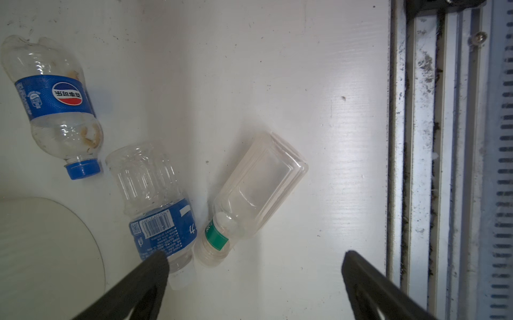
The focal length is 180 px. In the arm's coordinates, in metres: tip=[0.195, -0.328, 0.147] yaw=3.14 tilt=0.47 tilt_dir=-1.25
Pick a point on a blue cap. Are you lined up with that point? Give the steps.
Blue cap: pixel (82, 169)
Spot straight below the gripper: (270, 199)
Error right in the image ≈ -0.231 m
Error up in the image ≈ 0.038 m
Image right, in the arm's axes = (cos(yaw), sin(yaw)) = (cos(3.14), sin(3.14)) = (-1.000, 0.002)
Image up, in the arm's axes = (-sin(yaw), cos(yaw)) = (-0.002, -1.000)
Move = error right · image right + error up · image up = -0.231 · (-1.000, 0.002) + 0.038 · (-0.002, -1.000) = (0.231, -0.038) m
Goal = tip + move = (0.195, -0.328) + (0.231, -0.038) = (0.426, -0.366) m
Distance to move = √(0.231² + (-0.038)²) = 0.234 m
Lined up (within 0.02 m)? 0.234 ≥ 0.02, so no
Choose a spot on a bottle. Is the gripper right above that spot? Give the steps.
Bottle: pixel (45, 72)
Spot straight below the gripper: (270, 199)
Error right in the image ≈ -0.253 m
Error up in the image ≈ 0.143 m
Image right, in the arm's axes = (cos(yaw), sin(yaw)) = (cos(3.14), sin(3.14)) = (-1.000, 0.002)
Image up, in the arm's axes = (-sin(yaw), cos(yaw)) = (-0.002, -1.000)
Move = error right · image right + error up · image up = -0.253 · (-1.000, 0.002) + 0.143 · (-0.002, -1.000) = (0.253, -0.144) m
Goal = tip + move = (0.195, -0.328) + (0.253, -0.144) = (0.448, -0.472) m
Distance to move = √(0.253² + (-0.144)²) = 0.291 m
Lined up (within 0.02 m)? 0.291 ≥ 0.02, so no
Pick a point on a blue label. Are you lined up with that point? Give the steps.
Blue label: pixel (164, 231)
Spot straight below the gripper: (270, 199)
Error right in the image ≈ -0.108 m
Error up in the image ≈ -0.021 m
Image right, in the arm's axes = (cos(yaw), sin(yaw)) = (cos(3.14), sin(3.14)) = (-1.000, 0.002)
Image up, in the arm's axes = (-sin(yaw), cos(yaw)) = (-0.002, -1.000)
Move = error right · image right + error up · image up = -0.108 · (-1.000, 0.002) + (-0.021) · (-0.002, -1.000) = (0.108, 0.021) m
Goal = tip + move = (0.195, -0.328) + (0.108, 0.021) = (0.303, -0.307) m
Distance to move = √(0.108² + 0.021²) = 0.110 m
Lined up (within 0.02 m)? 0.110 ≥ 0.02, so no
